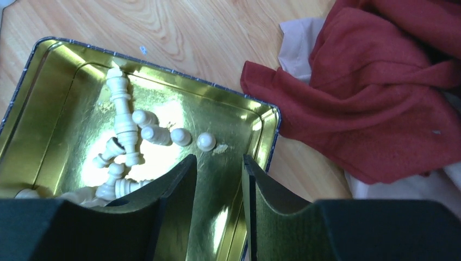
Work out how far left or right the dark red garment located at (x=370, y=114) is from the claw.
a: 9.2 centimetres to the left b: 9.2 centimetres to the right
b

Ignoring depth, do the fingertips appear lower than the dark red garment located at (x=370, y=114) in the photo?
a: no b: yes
b

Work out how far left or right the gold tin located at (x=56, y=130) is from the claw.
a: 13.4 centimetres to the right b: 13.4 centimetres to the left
b

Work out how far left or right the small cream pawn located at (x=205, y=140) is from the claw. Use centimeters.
1.3 centimetres to the left

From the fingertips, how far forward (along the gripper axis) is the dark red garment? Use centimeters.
1.7 centimetres

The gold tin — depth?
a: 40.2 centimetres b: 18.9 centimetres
b

